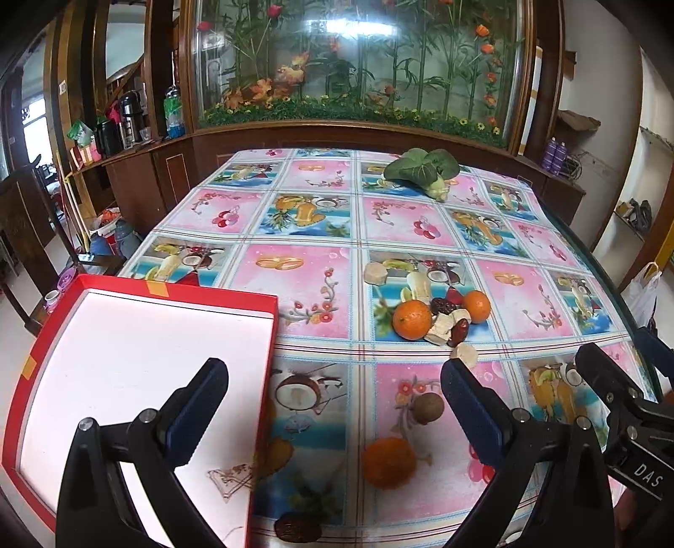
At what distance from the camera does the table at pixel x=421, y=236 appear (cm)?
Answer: 33.2 cm
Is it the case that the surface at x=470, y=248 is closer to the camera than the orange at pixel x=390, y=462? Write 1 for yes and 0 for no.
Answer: 0
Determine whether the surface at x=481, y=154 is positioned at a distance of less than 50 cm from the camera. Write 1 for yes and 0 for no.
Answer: 0
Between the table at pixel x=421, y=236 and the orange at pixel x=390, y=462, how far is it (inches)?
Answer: 11.1 in
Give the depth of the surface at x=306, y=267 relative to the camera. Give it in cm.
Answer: 27.8 cm
